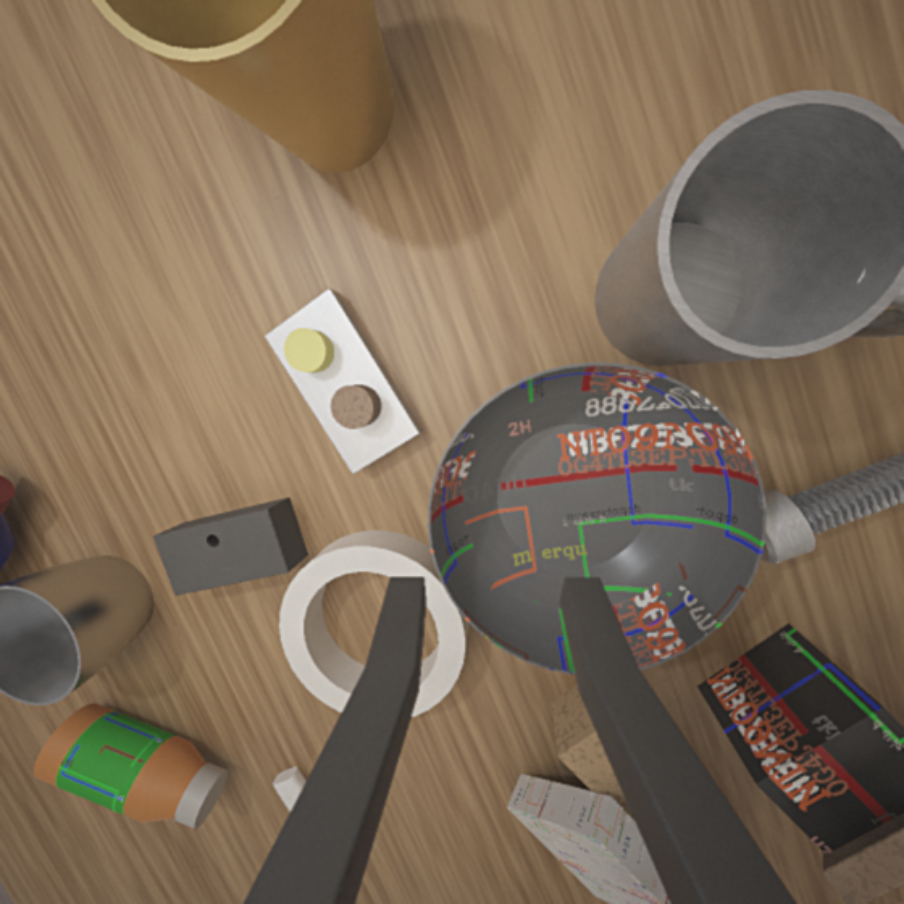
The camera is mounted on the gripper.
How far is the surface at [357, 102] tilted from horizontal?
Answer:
about 83 deg
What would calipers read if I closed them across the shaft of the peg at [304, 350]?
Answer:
about 2.2cm
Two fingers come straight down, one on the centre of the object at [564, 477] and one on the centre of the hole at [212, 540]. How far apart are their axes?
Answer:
about 19.5cm
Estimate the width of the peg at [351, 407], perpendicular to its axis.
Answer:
about 2.2cm
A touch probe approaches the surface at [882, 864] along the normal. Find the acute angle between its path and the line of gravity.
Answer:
about 46 deg
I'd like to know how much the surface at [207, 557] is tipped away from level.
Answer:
about 0 deg
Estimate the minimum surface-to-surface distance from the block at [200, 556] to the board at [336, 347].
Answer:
about 4.7cm
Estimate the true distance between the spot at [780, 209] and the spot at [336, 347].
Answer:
about 19.2cm
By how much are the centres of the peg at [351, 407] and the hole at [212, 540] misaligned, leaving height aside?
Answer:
about 11.2cm
